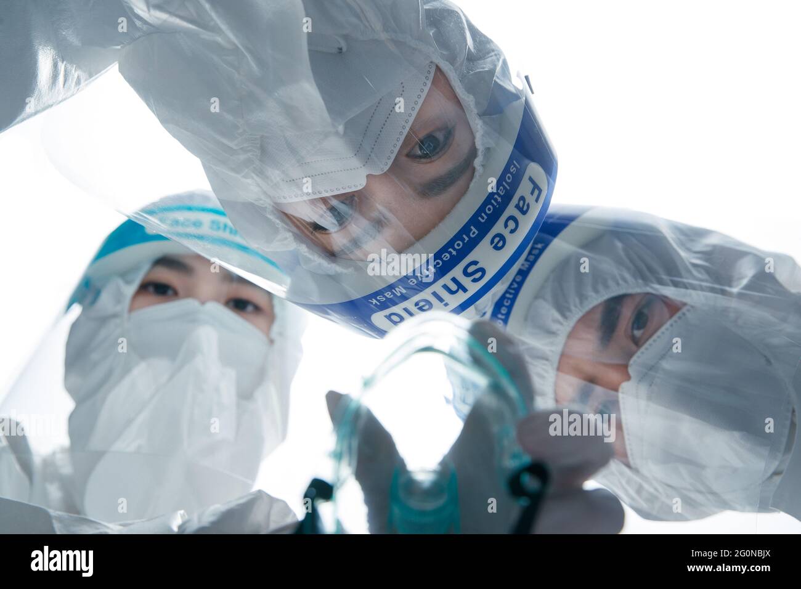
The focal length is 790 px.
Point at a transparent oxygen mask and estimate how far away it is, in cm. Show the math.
Position in the image: (429, 442)
Edge pixels: (343, 532), (501, 363)
Size in the image = sqrt((501 - 343)^2 + (532 - 363)^2) = 231 px
Real size ≈ 11.3 cm
Depth = focal length * real size / size in the image = 790 * 11.3 / 231 = 38.6 cm
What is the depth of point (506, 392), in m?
0.40
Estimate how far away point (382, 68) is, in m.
0.52
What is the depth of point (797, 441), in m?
0.57
